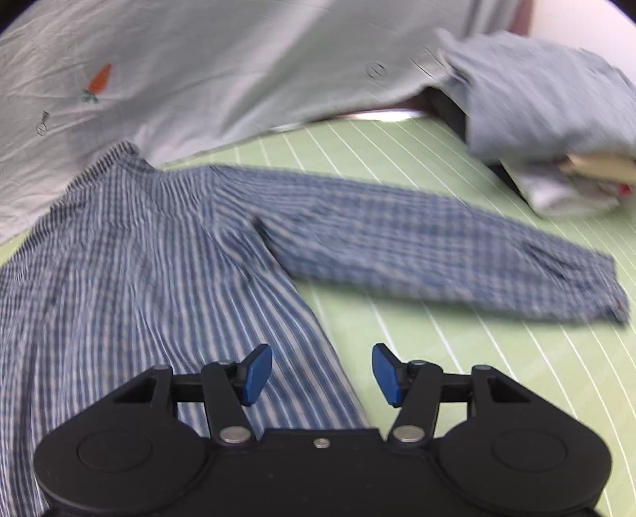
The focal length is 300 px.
distance camera the spot at (x=445, y=72)
Tell me briefly. 400 mm.
Determine whether the spot at (x=187, y=51) is positioned at a distance of less than 200 mm from the camera. (Y/N) N
how far apart the spot at (x=106, y=194) and the spot at (x=221, y=379)
Tell me briefly. Roughly 389 mm.
